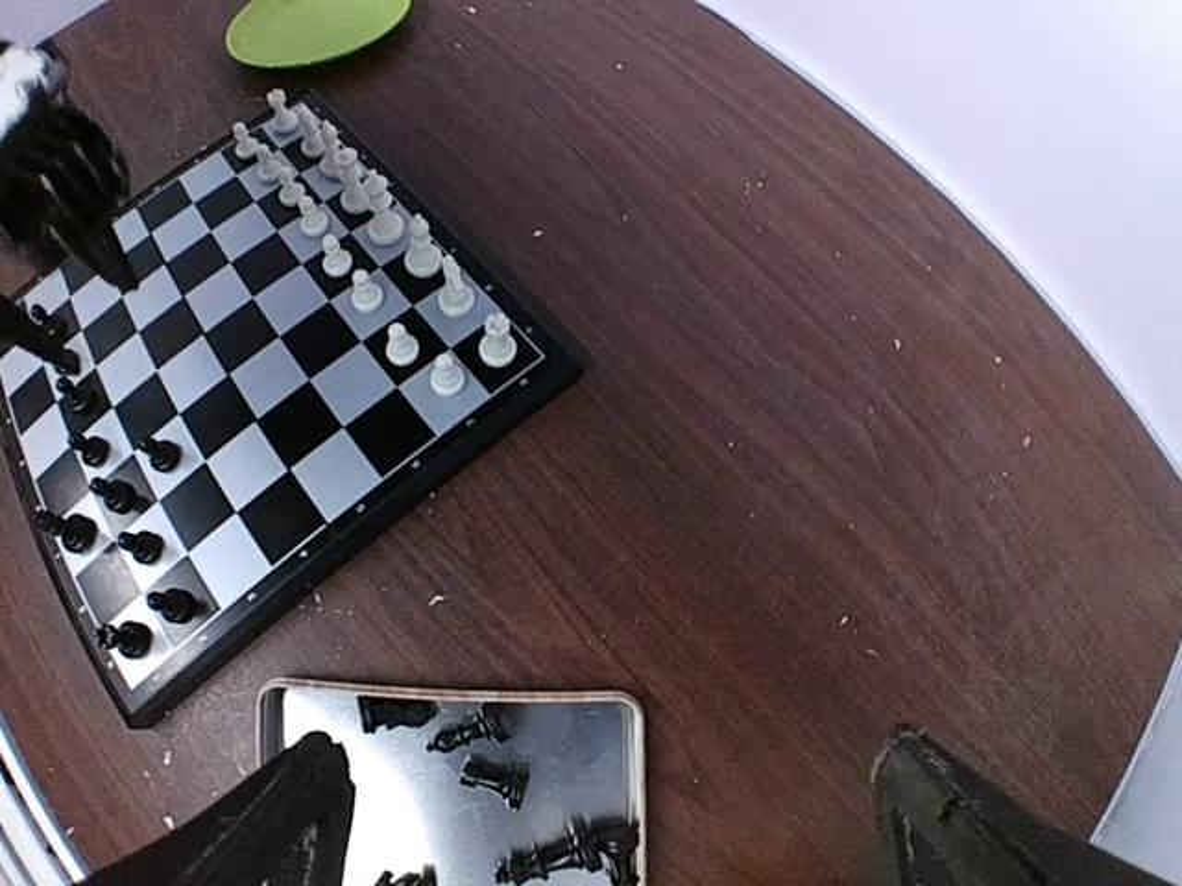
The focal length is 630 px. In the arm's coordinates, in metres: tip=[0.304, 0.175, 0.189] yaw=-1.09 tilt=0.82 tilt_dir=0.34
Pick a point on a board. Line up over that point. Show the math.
Board: pixel (241, 355)
Going straight down, the gripper lands at: (550, 721)
Gap right in the picture ≈ -0.160 m
Gap up in the picture ≈ 0.162 m
Picture right, in the arm's axes = (cos(yaw), sin(yaw)) = (cos(-1.09), sin(-1.09)) = (0.462, -0.887)
Picture up, in the arm's axes = (-sin(yaw), cos(yaw)) = (0.887, 0.462)
Move = gap right × picture right + gap up × picture up = -0.160 × (0.462, -0.887) + 0.162 × (0.887, 0.462) = (0.070, 0.217) m
Goal = tip + move = (0.304, 0.175) + (0.070, 0.217) = (0.374, 0.392) m
Distance to move = √(0.070² + 0.217²) = 0.228 m
Lined up before the move (within 0.02 m)? 0.228 ≥ 0.02, so no
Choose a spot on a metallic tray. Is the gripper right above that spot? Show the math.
Metallic tray: pixel (580, 739)
Going straight down, the gripper lands at: (550, 721)
Gap right in the picture ≈ 0.013 m
Gap up in the picture ≈ -0.008 m
Picture right, in the arm's axes = (cos(yaw), sin(yaw)) = (cos(-1.09), sin(-1.09)) = (0.462, -0.887)
Picture up, in the arm's axes = (-sin(yaw), cos(yaw)) = (0.887, 0.462)
Move = gap right × picture right + gap up × picture up = 0.013 × (0.462, -0.887) + (-0.008) × (0.887, 0.462) = (-0.001, -0.015) m
Goal = tip + move = (0.304, 0.175) + (-0.001, -0.015) = (0.303, 0.160) m
Distance to move = √((-0.001)² + (-0.015)²) = 0.015 m
Lined up (within 0.02 m)? 0.015 < 0.02, so yes
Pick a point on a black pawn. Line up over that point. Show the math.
Black pawn: pixel (174, 604)
Going straight down, the gripper lands at: (550, 721)
Gap right in the picture ≈ -0.169 m
Gap up in the picture ≈ 0.036 m
Picture right, in the arm's axes = (cos(yaw), sin(yaw)) = (cos(-1.09), sin(-1.09)) = (0.462, -0.887)
Picture up, in the arm's axes = (-sin(yaw), cos(yaw)) = (0.887, 0.462)
Move = gap right × picture right + gap up × picture up = -0.169 × (0.462, -0.887) + 0.036 × (0.887, 0.462) = (-0.046, 0.167) m
Goal = tip + move = (0.304, 0.175) + (-0.046, 0.167) = (0.258, 0.342) m
Distance to move = √((-0.046)² + 0.167²) = 0.173 m
Lined up before the move (within 0.02 m)? 0.173 ≥ 0.02, so no
